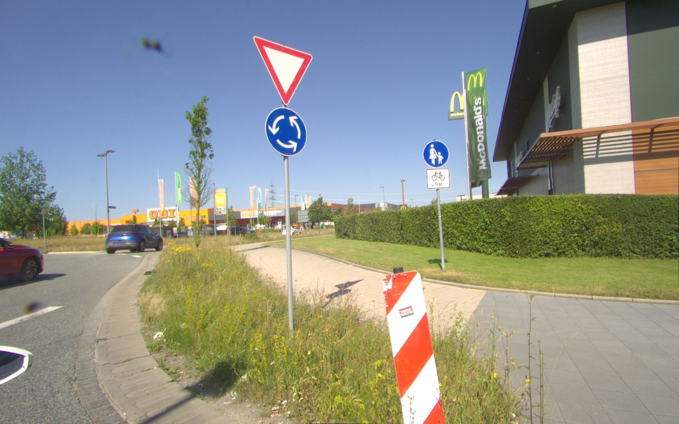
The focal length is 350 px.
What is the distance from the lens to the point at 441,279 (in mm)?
7283

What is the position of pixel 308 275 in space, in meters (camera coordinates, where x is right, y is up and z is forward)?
(-0.80, -1.38, 8.72)

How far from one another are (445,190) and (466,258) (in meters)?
2.17

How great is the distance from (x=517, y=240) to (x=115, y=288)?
33.5 feet

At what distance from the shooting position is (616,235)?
28.5 feet

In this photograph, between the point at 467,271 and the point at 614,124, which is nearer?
the point at 467,271

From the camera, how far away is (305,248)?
15.7 metres

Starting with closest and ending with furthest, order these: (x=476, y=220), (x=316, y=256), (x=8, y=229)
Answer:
(x=476, y=220)
(x=316, y=256)
(x=8, y=229)

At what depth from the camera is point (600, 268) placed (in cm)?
757

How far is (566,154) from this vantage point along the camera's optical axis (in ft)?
54.1

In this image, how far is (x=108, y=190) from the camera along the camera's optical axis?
85.4 ft

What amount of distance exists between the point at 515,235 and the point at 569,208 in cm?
148

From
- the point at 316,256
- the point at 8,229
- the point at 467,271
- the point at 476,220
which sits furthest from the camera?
the point at 8,229

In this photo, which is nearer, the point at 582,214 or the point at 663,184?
the point at 582,214

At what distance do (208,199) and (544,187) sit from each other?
2039 centimetres

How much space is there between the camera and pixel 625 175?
13.2 meters

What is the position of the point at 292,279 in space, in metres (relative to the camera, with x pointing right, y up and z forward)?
(-1.13, -1.40, 8.28)

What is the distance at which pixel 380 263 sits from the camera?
9777 millimetres

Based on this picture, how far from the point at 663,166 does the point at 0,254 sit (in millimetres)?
20626

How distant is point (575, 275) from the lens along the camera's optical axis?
704 centimetres

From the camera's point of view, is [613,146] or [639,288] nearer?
[639,288]

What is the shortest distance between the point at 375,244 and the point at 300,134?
12.9 meters

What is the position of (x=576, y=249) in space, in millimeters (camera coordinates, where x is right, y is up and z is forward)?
(6202, -787, 9118)
